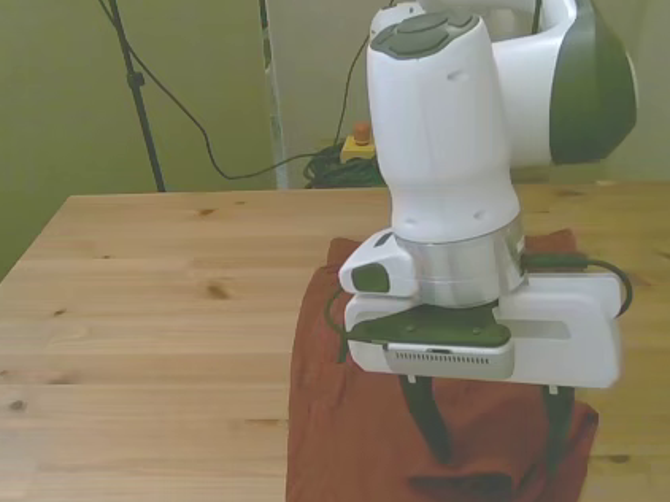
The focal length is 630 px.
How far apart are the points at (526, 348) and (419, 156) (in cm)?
16.0
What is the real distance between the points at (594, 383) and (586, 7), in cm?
27.7
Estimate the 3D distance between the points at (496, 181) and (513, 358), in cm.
13.2
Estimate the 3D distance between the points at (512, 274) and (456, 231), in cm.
5.4
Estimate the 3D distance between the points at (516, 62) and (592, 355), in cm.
20.6
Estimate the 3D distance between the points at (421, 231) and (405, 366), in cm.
13.4
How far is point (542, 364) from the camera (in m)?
0.43
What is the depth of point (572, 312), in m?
0.41
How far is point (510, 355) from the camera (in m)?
0.44
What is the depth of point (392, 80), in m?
0.37
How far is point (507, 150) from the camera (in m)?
0.40
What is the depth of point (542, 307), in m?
0.42
